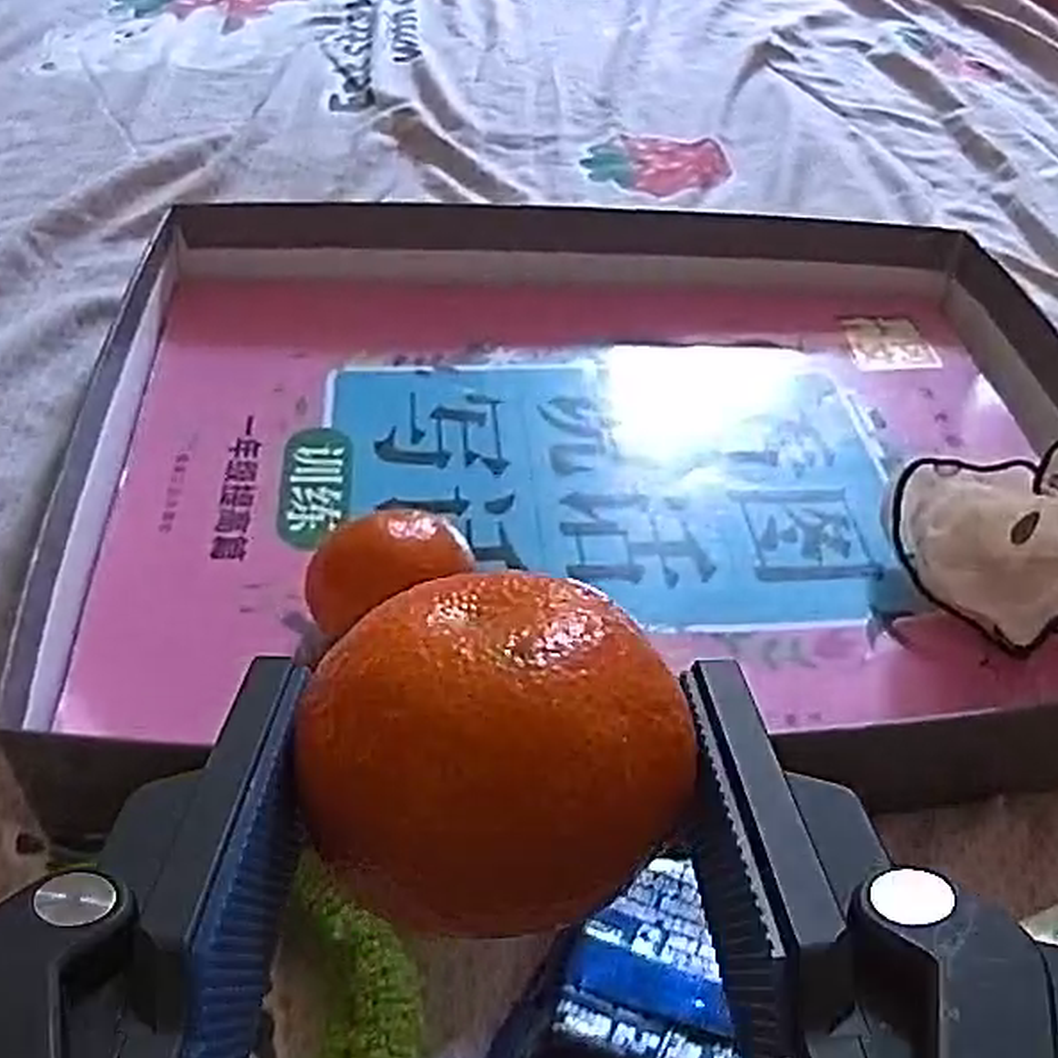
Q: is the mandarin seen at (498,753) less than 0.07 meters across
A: Yep.
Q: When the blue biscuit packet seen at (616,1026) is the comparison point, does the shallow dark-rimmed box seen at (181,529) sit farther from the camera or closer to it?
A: Farther.
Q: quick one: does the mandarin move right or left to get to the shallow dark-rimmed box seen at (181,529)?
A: Left.
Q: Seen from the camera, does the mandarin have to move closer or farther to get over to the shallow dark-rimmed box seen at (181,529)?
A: Farther.
